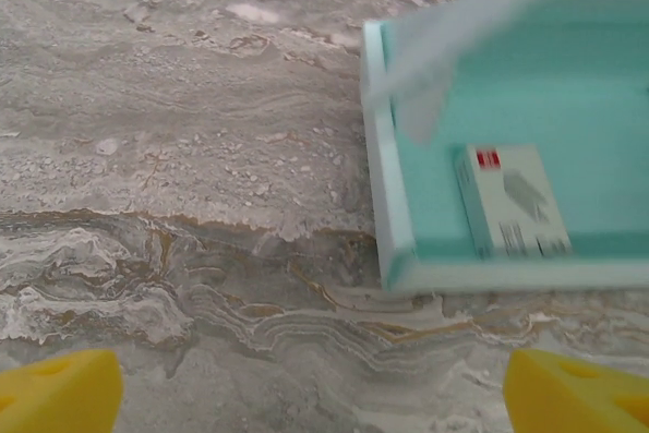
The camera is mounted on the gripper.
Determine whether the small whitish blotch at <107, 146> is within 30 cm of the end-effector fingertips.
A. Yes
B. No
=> A. Yes
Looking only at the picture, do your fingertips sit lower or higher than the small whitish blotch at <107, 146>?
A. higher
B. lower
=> B. lower
